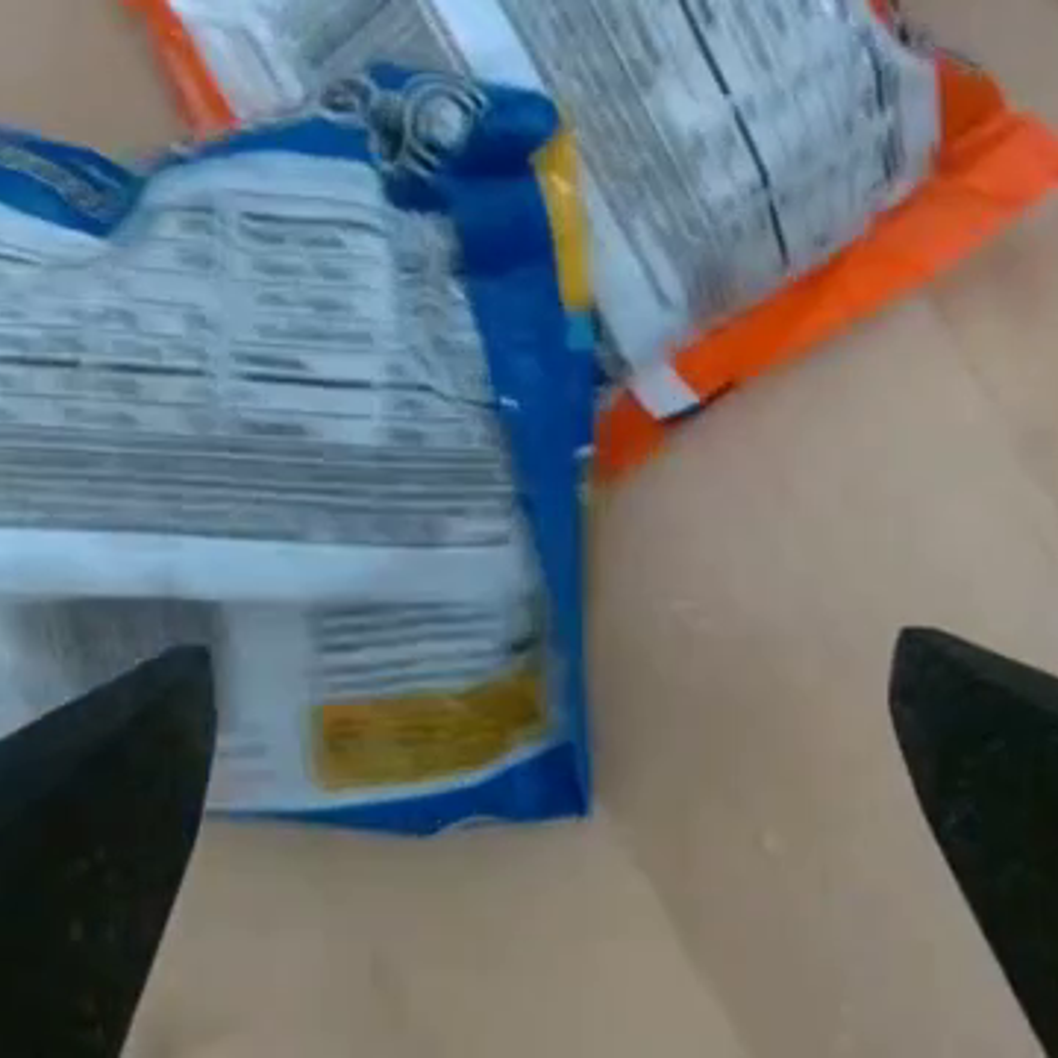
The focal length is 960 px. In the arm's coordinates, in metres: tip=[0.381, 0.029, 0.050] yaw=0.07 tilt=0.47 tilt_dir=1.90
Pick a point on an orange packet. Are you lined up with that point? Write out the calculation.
Orange packet: at (818, 148)
Spot straight below the gripper: (564, 670)
Error right in the image ~ 0.042 m
Error up in the image ~ 0.087 m
Image right, in the arm's axes = (cos(yaw), sin(yaw)) = (cos(0.07), sin(0.07)) = (0.998, 0.070)
Image up, in the arm's axes = (-sin(yaw), cos(yaw)) = (-0.070, 0.998)
Move = error right * image right + error up * image up = 0.042 * (0.998, 0.070) + 0.087 * (-0.070, 0.998) = (0.036, 0.090) m
Goal = tip + move = (0.381, 0.029) + (0.036, 0.090) = (0.417, 0.119) m
Distance to move = sqrt(0.036**2 + 0.090**2) = 0.097 m
Lined up (within 0.02 m)? 0.097 >= 0.02, so no
